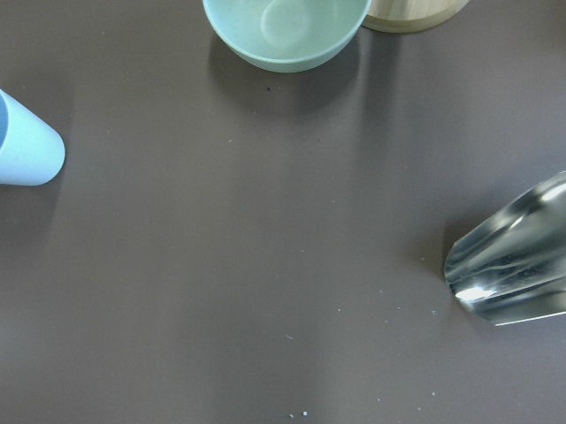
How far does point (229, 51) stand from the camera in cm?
37.4

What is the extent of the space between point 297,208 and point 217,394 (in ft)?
0.546

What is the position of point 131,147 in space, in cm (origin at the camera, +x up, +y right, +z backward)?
(5.8, -13.8, -37.0)

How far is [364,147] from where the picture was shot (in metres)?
0.352

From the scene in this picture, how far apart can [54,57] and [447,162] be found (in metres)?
0.374

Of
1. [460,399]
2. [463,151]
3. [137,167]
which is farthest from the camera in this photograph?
[137,167]

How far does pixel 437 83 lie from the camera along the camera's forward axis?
1.160 ft

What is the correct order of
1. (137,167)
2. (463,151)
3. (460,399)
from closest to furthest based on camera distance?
(460,399), (463,151), (137,167)

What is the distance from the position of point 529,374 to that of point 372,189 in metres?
0.188

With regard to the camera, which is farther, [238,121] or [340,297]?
[238,121]

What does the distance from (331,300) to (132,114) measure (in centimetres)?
24.3

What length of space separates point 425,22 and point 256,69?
0.503 feet

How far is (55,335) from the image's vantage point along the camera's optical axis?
13.85 inches

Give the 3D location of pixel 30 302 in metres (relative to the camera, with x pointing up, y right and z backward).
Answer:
(-0.081, -0.222, -0.358)

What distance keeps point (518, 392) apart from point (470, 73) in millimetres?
263

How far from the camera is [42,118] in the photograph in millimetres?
381

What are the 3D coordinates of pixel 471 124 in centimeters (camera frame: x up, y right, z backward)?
(7.3, 15.9, -34.6)

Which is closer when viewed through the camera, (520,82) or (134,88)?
(520,82)

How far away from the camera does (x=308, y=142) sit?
35.6 cm

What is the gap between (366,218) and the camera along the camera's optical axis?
1.126ft

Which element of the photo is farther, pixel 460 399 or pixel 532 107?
pixel 532 107

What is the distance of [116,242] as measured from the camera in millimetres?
359

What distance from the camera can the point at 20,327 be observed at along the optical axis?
13.99 inches
